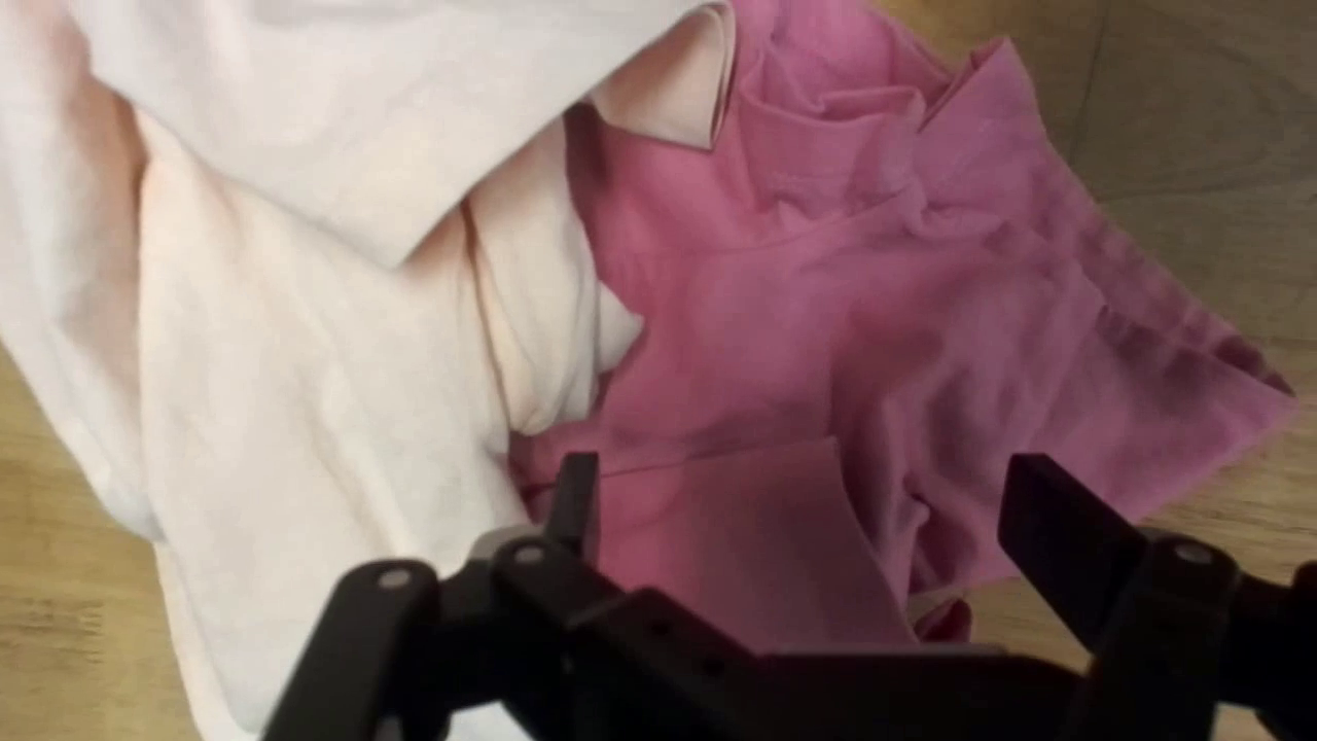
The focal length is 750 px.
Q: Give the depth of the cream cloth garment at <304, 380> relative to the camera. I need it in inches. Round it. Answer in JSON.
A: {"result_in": 7}
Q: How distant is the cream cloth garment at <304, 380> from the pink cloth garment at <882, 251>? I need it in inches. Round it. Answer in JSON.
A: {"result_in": 6}
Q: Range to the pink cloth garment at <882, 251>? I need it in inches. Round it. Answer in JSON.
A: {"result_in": 8}
